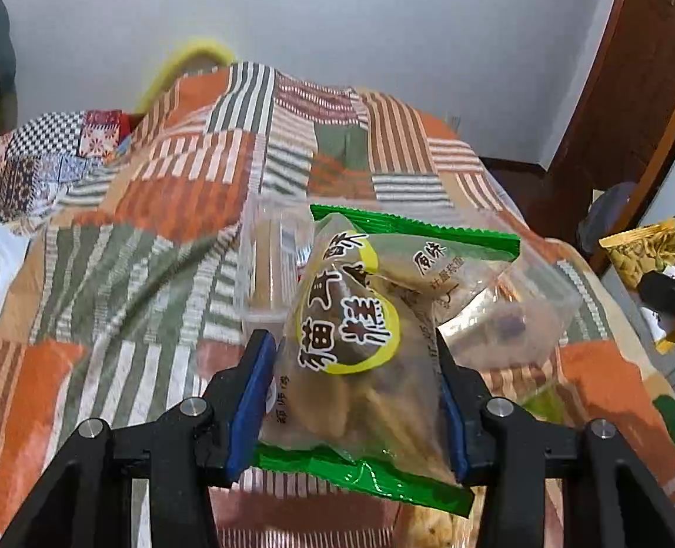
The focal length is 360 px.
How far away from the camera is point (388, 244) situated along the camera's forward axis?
0.096 m

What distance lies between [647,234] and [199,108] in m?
0.658

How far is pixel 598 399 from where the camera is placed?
0.839 feet

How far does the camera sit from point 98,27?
93.1cm

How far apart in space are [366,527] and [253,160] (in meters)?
0.462

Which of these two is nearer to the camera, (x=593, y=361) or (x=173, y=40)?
(x=593, y=361)

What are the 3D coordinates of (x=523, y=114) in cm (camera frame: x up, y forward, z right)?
(94.4, 182.1, 112.1)

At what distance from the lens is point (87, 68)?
103.1cm

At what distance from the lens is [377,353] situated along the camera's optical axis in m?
0.082

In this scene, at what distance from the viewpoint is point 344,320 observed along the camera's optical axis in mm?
85

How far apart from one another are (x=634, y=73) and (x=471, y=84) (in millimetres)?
1010

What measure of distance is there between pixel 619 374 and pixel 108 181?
681 millimetres

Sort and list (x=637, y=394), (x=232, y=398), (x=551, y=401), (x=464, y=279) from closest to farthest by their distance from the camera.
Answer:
(x=232, y=398) < (x=464, y=279) < (x=551, y=401) < (x=637, y=394)

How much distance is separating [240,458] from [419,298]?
0.198 ft

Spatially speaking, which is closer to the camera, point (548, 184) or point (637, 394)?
point (637, 394)

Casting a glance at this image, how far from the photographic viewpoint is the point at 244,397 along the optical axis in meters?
0.083

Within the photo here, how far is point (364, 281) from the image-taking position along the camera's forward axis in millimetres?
90

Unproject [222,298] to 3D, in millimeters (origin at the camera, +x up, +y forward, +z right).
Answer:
(-21, 293, -96)

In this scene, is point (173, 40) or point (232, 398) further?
point (173, 40)

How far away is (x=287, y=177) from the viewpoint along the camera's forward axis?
513 millimetres

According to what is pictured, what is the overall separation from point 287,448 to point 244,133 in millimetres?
498

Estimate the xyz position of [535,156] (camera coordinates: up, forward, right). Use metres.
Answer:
(0.779, 2.103, 1.348)

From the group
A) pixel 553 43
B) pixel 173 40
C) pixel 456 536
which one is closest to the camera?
pixel 456 536
